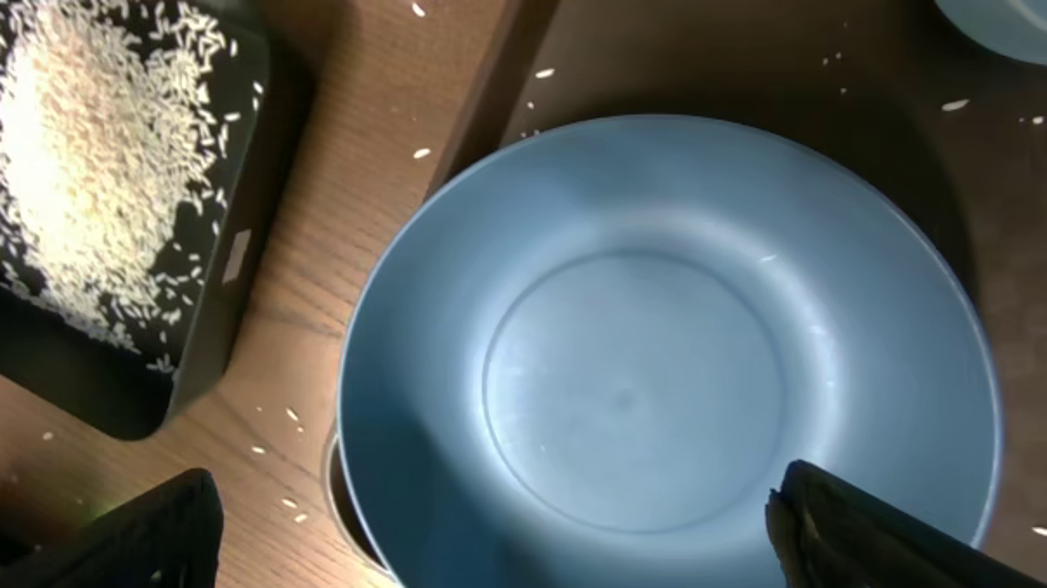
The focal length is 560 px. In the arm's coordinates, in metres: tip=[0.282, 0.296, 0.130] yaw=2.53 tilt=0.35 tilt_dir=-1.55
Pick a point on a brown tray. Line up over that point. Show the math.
Brown tray: pixel (836, 75)
Spot straight below the gripper: (561, 348)
Gap right in the picture ~ 0.092 m
Gap up in the picture ~ 0.100 m
Picture right, in the arm's axes = (cos(yaw), sin(yaw)) = (cos(2.53), sin(2.53)) = (-0.819, 0.574)
Picture up, in the arm's axes = (-sin(yaw), cos(yaw)) = (-0.574, -0.819)
Move = gap right * picture right + gap up * picture up = 0.092 * (-0.819, 0.574) + 0.100 * (-0.574, -0.819) = (-0.133, -0.029) m
Target = tip + move = (0.282, 0.296) + (-0.133, -0.029) = (0.149, 0.267) m
Distance to move = sqrt((-0.133)**2 + (-0.029)**2) = 0.136 m
Lined up to begin with (within 0.02 m)? 0.136 >= 0.02, so no
